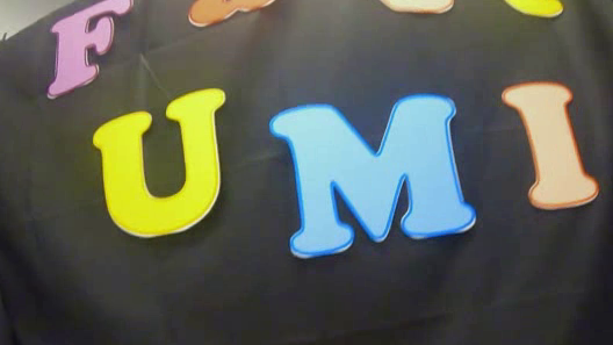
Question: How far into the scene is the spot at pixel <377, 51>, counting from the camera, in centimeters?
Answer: 70.1 cm.

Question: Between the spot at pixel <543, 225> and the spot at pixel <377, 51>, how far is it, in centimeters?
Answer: 48.9 cm.

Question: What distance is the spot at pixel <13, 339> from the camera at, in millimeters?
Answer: 685 mm.

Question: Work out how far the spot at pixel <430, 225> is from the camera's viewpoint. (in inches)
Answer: 25.2 in.

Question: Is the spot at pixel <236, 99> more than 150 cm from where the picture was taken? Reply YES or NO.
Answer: NO.

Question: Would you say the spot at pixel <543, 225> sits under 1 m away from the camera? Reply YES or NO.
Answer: YES.

